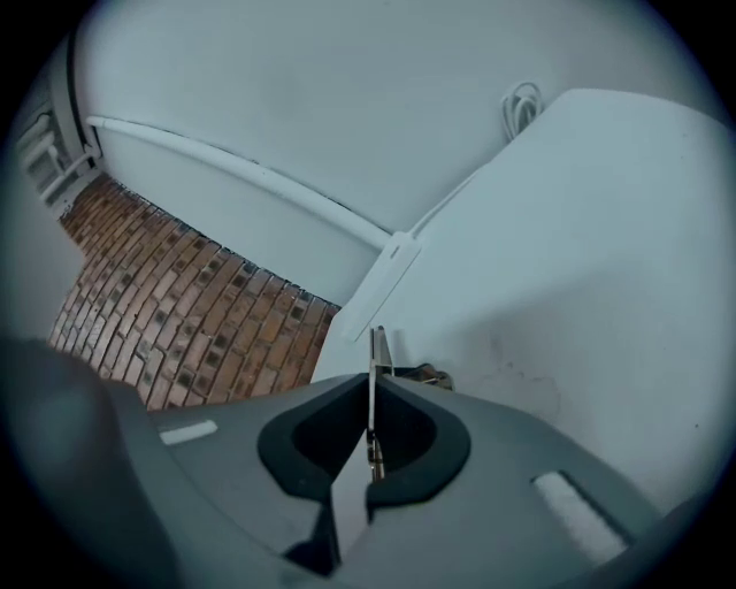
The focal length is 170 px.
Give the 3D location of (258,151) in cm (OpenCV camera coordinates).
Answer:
(-21.7, -26.0, 24.2)

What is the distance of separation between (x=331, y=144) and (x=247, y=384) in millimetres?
639

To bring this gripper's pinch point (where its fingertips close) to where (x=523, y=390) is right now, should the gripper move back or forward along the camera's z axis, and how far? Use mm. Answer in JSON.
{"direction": "back", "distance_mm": 37}

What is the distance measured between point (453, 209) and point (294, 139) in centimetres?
28.0

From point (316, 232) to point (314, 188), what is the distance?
0.11m

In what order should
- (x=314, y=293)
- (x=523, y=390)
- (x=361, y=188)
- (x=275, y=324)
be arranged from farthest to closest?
1. (x=314, y=293)
2. (x=275, y=324)
3. (x=361, y=188)
4. (x=523, y=390)

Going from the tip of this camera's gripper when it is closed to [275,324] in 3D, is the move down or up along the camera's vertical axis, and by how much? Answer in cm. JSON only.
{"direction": "down", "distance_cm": 6.9}

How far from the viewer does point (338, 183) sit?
0.925 ft

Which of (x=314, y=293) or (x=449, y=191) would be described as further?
(x=314, y=293)

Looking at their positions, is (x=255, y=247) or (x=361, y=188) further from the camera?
(x=255, y=247)

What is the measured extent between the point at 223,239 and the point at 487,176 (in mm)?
753

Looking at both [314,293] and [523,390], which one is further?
[314,293]

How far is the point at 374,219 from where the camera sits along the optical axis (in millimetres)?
328

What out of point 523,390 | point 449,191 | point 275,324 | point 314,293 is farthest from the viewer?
point 314,293

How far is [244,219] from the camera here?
15.64 inches

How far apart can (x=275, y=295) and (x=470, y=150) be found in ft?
2.17

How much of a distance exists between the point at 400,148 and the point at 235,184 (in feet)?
1.23

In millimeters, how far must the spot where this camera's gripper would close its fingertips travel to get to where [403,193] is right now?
279

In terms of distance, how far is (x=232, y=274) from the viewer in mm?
521

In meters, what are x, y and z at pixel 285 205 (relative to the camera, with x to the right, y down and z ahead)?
(-0.191, -0.183, 0.338)

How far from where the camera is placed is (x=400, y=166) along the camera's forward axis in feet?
0.77

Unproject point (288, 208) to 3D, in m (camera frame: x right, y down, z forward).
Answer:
(-0.188, -0.178, 0.344)

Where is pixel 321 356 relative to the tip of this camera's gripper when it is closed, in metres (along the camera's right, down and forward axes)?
(-0.153, 0.155, 0.402)

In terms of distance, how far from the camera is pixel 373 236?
333 mm

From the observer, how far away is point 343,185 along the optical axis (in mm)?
284

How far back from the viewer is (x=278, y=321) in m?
0.55

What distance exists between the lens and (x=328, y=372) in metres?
0.38
